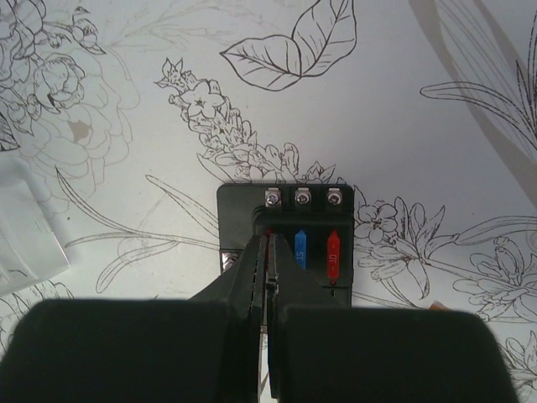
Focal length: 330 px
<question>can u tell if the blue fuse at [300, 235] is left or right of gripper</question>
<answer>That's right.</answer>
<question>The red fuse at [332, 239] - right of the hand or not? (Y/N)</question>
<answer>Y</answer>
<question>Approach-axis distance from fingertips to the blue fuse at [300, 235], please.</question>
<answer>Still 7 mm.</answer>
<question>From this vantage point, how far off is the red fuse at [332, 239]?</question>
<answer>The depth is 157 mm.</answer>
